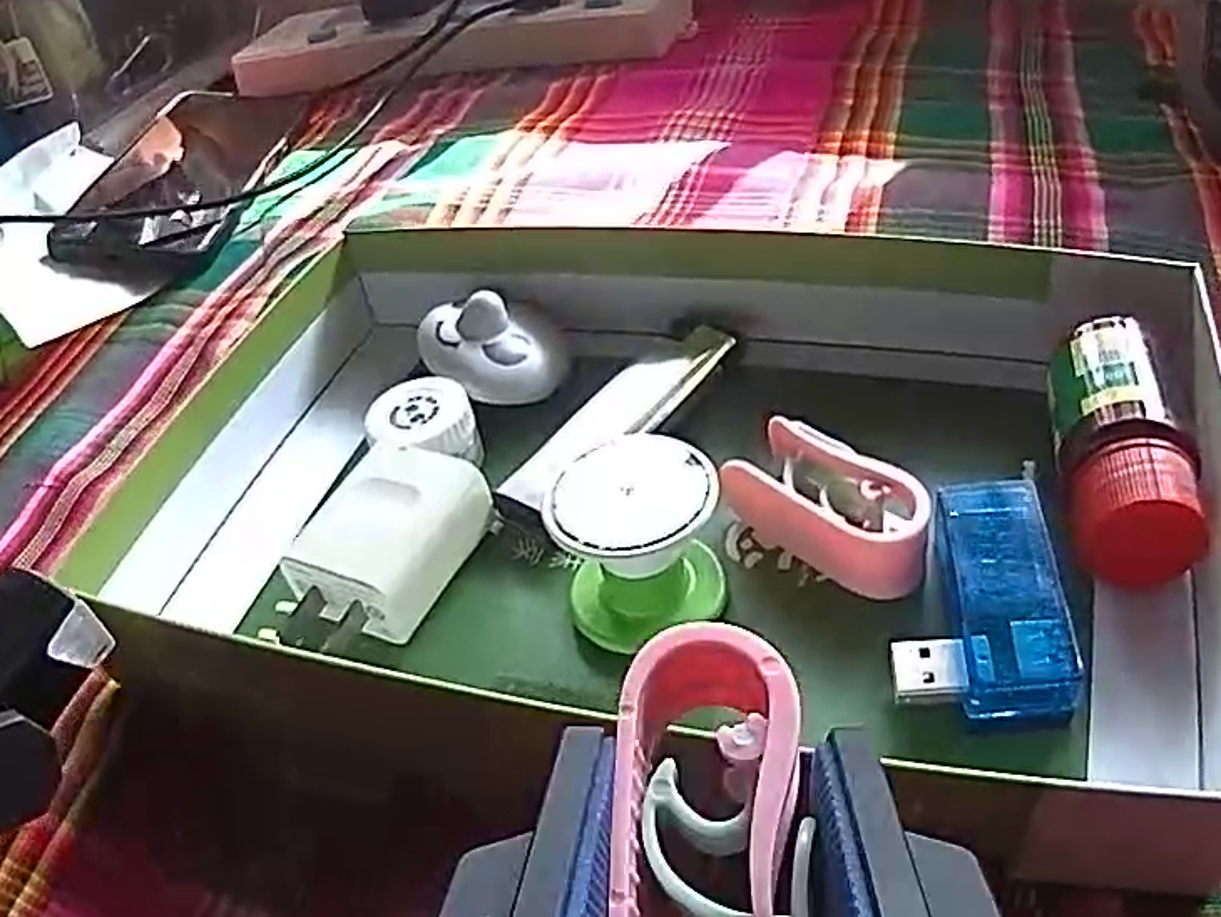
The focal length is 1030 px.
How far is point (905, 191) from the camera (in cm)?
33.7
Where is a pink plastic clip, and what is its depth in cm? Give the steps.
Pixel: (873, 554)
Edge pixels: (733, 458), (923, 553)
Apparent size = √((923 − 733)² + (553 − 458)²) = 212 px
Actual size ≈ 4.6 cm
Depth = focal length × actual size ÷ apparent size = 1030 × 4.6 ÷ 212 = 22.3 cm
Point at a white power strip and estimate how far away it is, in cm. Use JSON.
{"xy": [631, 10], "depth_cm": 45.4}
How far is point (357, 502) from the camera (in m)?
0.223
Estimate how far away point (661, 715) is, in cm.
12.7
